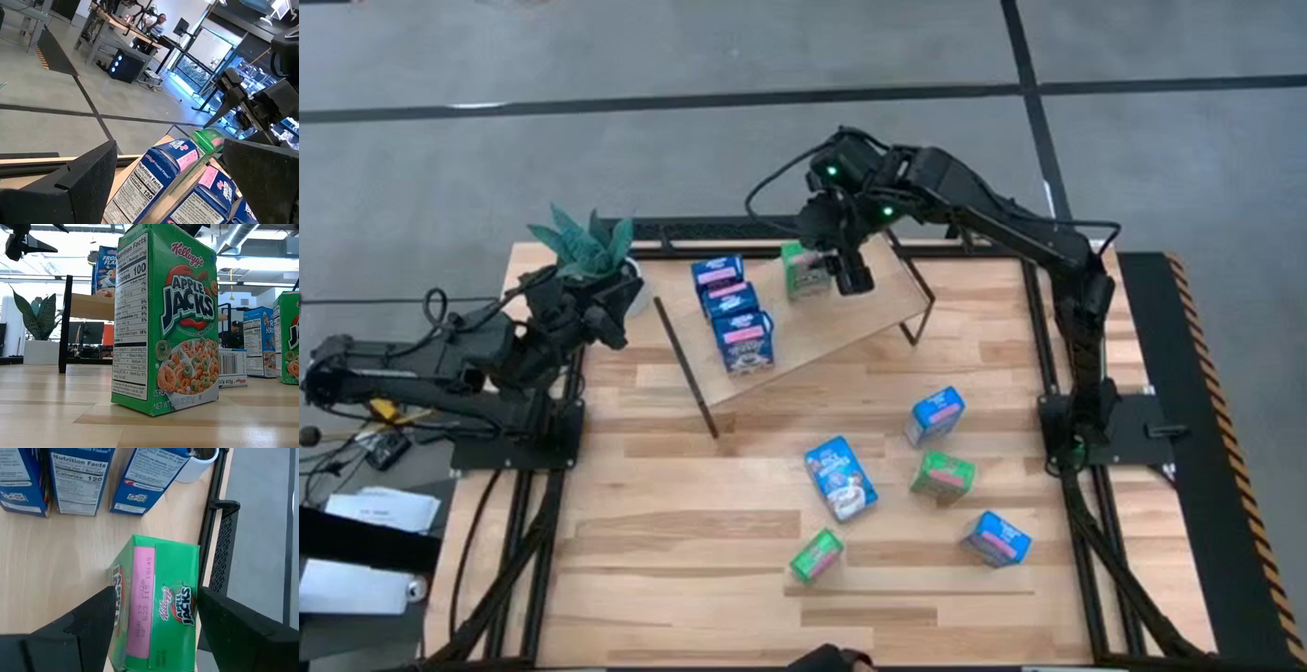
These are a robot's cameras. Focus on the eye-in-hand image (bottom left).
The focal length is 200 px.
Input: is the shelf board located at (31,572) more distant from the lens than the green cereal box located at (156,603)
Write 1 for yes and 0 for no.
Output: 1
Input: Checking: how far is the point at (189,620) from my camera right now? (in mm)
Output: approx. 100 mm
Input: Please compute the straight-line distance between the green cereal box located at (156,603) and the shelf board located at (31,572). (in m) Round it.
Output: approx. 0.15 m
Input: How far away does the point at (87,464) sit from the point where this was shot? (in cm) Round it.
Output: approx. 13 cm
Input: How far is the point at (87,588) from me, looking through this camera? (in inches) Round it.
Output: approx. 8 in
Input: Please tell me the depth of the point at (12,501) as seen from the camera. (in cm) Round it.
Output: approx. 17 cm
